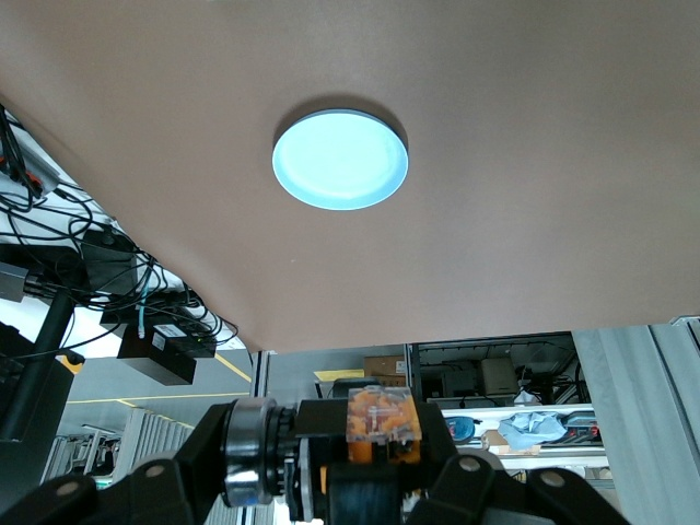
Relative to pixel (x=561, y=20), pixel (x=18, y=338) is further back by 15 inches.
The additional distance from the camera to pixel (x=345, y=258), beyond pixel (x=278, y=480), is 27 inches.
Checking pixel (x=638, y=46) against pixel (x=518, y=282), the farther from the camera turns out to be pixel (x=518, y=282).
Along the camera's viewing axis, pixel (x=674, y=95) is 20 inches out.
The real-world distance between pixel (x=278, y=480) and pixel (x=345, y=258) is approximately 28 inches.
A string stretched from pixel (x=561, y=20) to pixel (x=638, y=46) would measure 4 inches.
